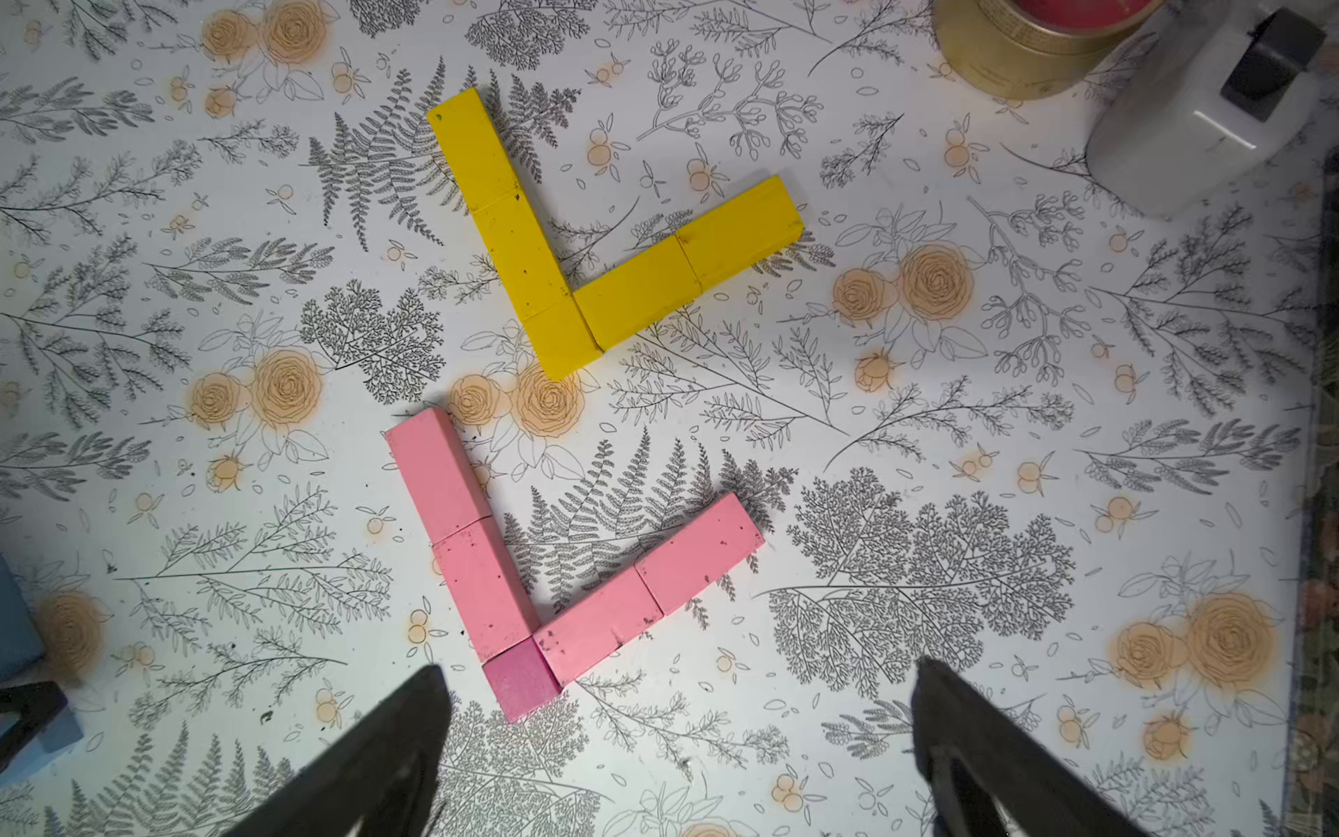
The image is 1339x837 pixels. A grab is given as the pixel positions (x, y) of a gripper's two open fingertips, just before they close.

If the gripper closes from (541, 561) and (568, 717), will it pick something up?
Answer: Yes

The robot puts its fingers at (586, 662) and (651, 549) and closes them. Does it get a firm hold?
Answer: No

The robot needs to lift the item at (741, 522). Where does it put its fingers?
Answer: [[594, 554], [630, 665]]

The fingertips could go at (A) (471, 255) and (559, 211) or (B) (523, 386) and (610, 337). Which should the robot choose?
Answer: A

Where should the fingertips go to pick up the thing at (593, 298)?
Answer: [[464, 238], [557, 204]]

